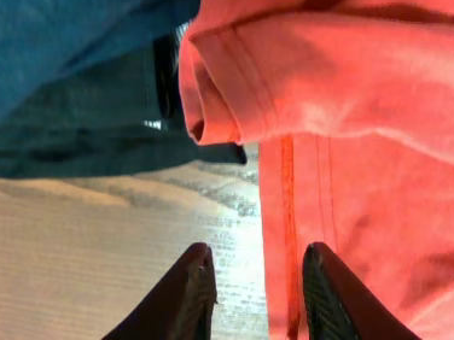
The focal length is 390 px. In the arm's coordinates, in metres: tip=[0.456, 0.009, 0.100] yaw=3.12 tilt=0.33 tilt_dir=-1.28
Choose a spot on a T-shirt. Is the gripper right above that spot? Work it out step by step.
T-shirt: pixel (413, 50)
Spot straight below the gripper: (278, 160)
Gap right in the picture ≈ 0.056 m
Gap up in the picture ≈ 0.055 m
Picture right, in the arm's axes = (cos(yaw), sin(yaw)) = (cos(3.12), sin(3.12)) = (-1.000, 0.022)
Picture up, in the arm's axes = (-sin(yaw), cos(yaw)) = (-0.022, -1.000)
Move = gap right * picture right + gap up * picture up = 0.056 * (-1.000, 0.022) + 0.055 * (-0.022, -1.000) = (-0.057, -0.054) m
Target = tip + move = (0.456, 0.009) + (-0.057, -0.054) = (0.399, -0.045) m
Distance to move = sqrt((-0.057)^2 + (-0.054)^2) = 0.079 m
Lined up (within 0.02 m)? 0.079 >= 0.02, so no
